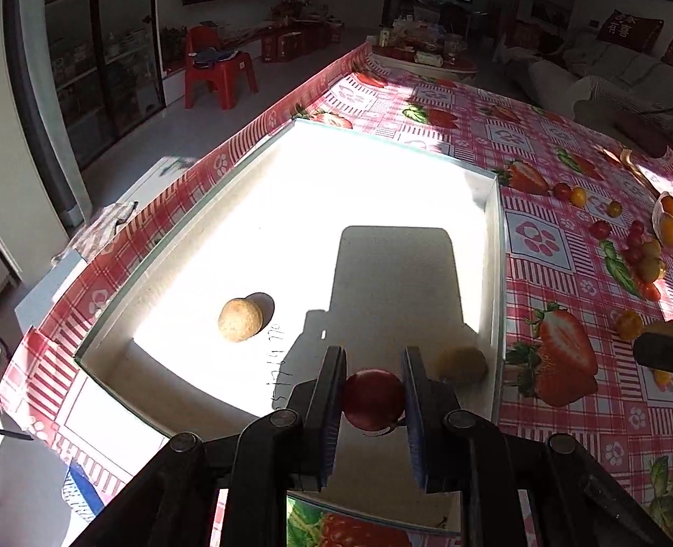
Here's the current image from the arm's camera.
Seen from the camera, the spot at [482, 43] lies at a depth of 357.5 cm.
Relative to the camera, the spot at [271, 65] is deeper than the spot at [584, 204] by 218.2 cm.
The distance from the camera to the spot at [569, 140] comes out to 45.8 cm.
